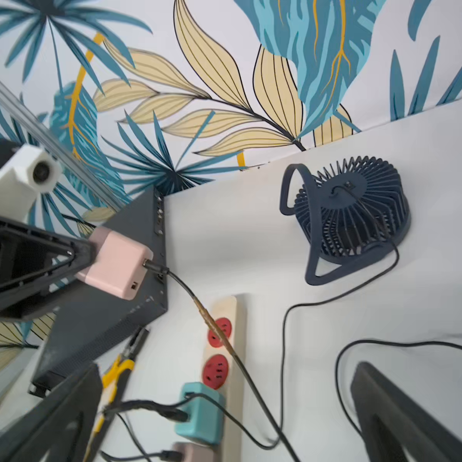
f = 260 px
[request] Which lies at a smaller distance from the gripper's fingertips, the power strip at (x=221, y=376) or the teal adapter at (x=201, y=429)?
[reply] teal adapter
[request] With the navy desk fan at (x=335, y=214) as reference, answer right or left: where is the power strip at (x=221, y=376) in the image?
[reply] left
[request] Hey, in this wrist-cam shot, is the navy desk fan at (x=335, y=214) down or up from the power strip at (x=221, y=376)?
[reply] up
